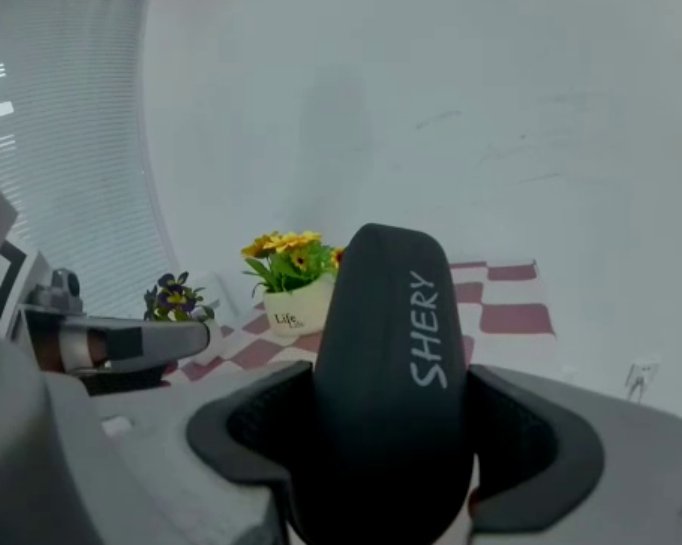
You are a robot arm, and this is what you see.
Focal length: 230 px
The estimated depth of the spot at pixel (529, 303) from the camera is 228 millimetres.
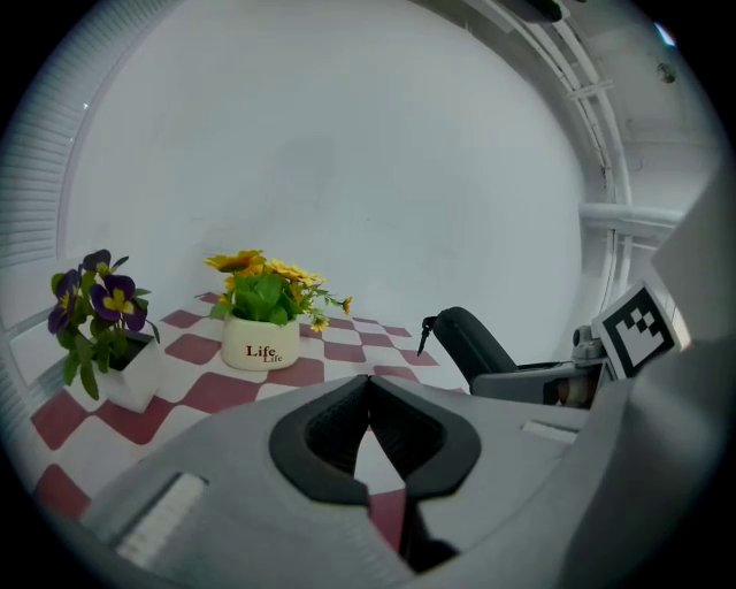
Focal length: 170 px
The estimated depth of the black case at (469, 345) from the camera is 165 millimetres.
